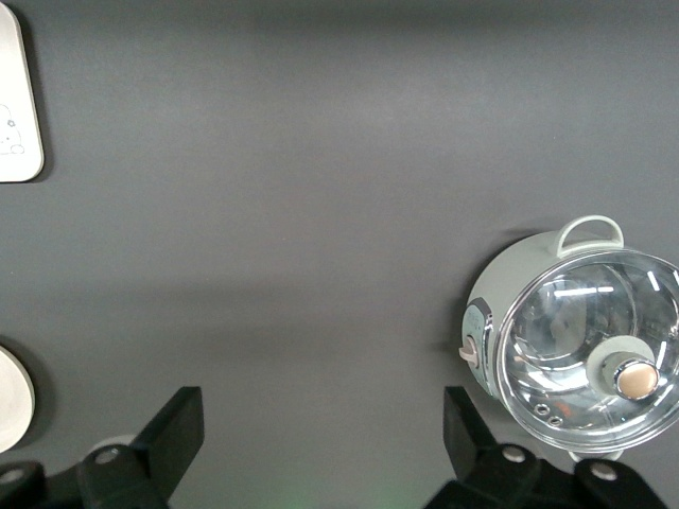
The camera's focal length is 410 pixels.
| the spot at pixel x=500, y=154 z-depth | 20.8 inches |
| the spot at pixel x=338, y=178 depth estimate | 21.2 inches |
| the spot at pixel x=70, y=172 distance from lens | 21.3 inches |
| camera-to-spot at pixel x=327, y=182 distance | 21.2 inches |
| distance between the spot at pixel x=338, y=178 and the spot at pixel x=327, y=182 | 0.6 inches |
| the spot at pixel x=226, y=425 rearward offset from the spot at pixel x=582, y=475 | 20.6 inches |
